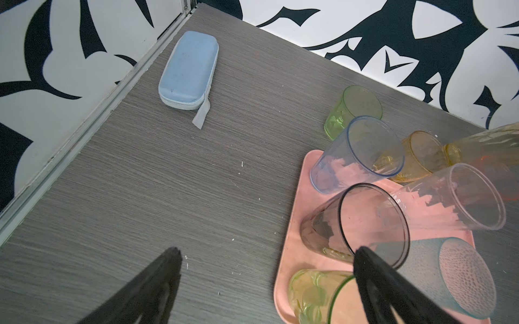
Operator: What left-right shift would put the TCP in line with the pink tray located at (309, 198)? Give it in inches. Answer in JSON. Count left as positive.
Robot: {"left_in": -3.2}
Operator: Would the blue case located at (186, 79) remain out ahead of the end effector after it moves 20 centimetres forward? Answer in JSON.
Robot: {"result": true}
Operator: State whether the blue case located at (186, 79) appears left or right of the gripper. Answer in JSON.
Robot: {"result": "left"}
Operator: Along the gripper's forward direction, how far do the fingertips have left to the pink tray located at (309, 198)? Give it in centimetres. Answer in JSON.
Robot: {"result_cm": 20.4}
